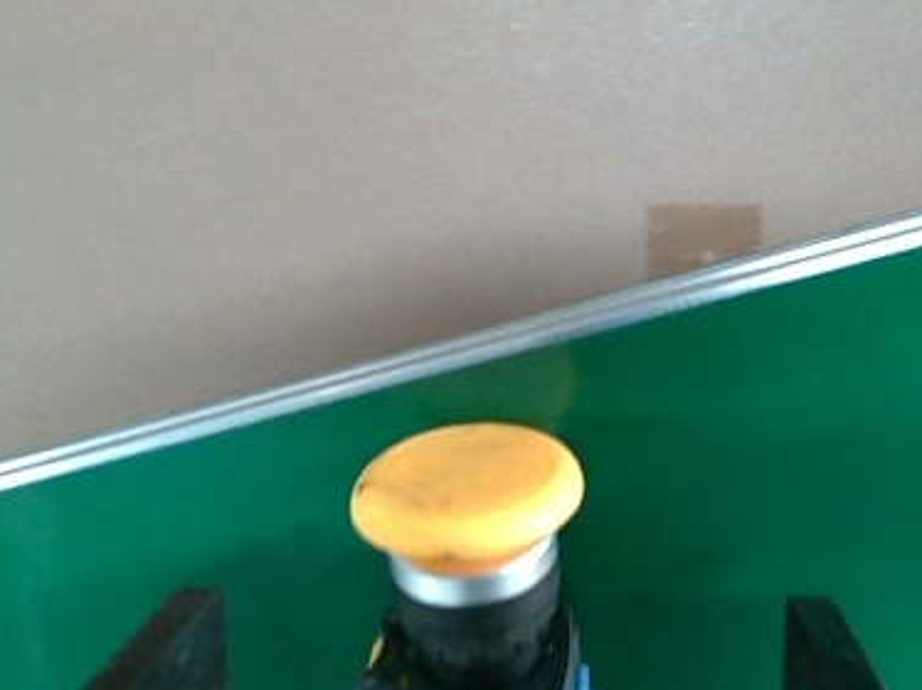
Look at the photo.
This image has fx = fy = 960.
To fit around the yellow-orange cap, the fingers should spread 38 mm.
